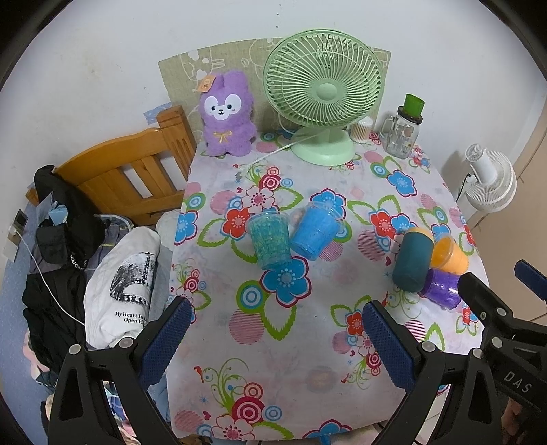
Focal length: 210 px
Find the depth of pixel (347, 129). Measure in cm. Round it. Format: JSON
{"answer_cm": 54}

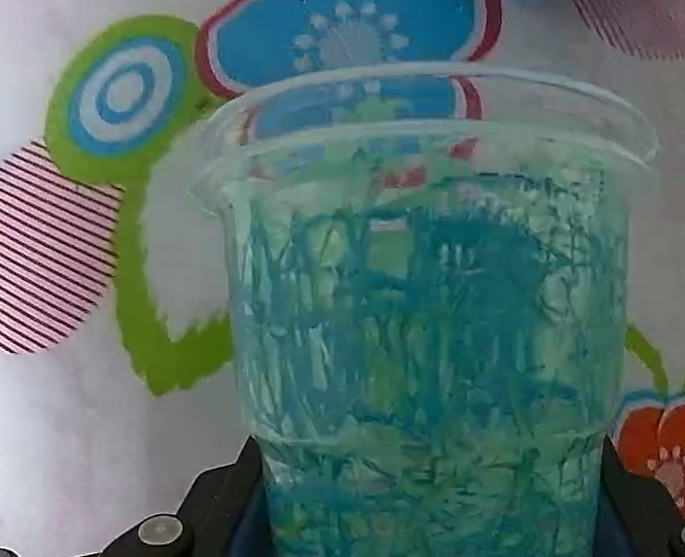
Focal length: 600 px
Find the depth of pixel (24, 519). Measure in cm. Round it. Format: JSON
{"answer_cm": 14}

